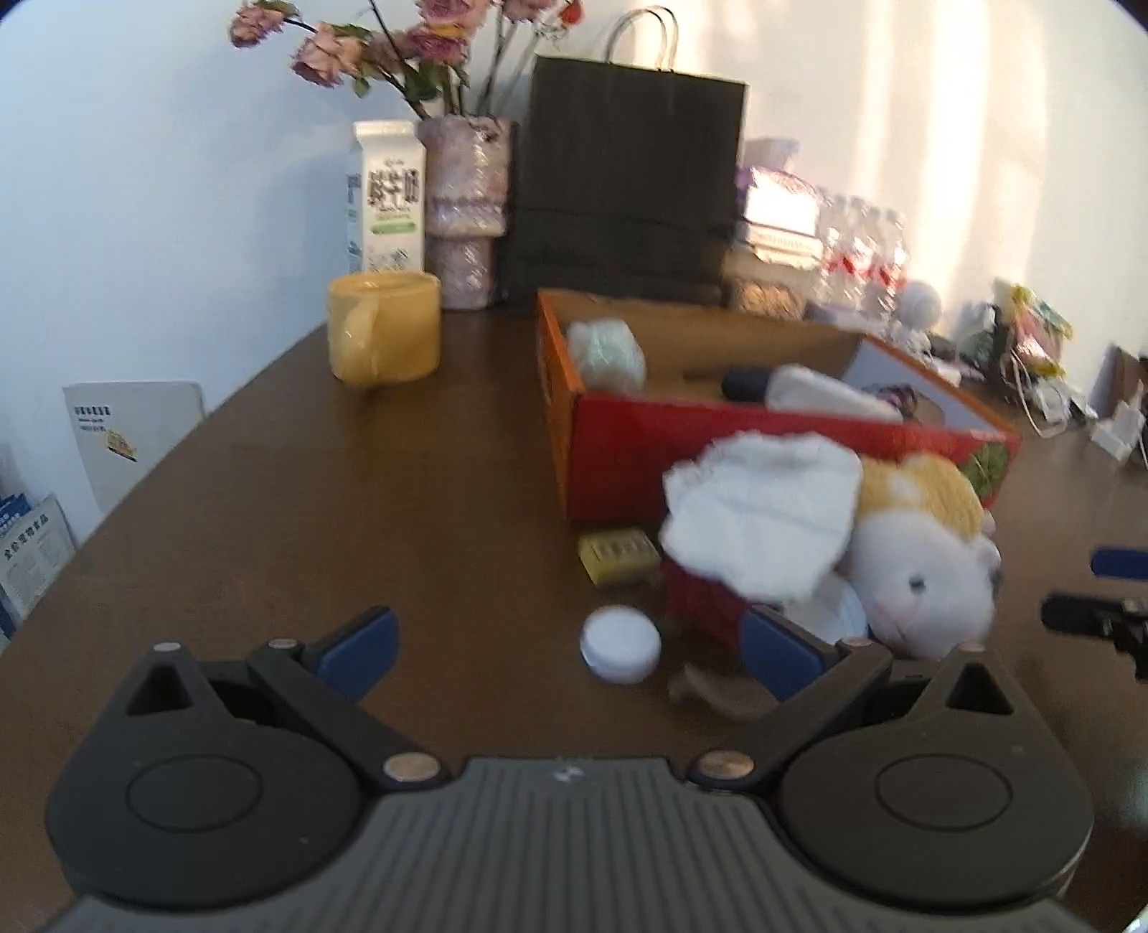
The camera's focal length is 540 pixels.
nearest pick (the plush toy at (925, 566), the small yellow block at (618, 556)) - the plush toy
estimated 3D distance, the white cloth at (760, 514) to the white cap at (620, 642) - 75mm
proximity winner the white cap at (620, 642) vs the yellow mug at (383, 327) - the white cap
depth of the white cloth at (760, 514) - 206mm
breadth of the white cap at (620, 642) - 31mm
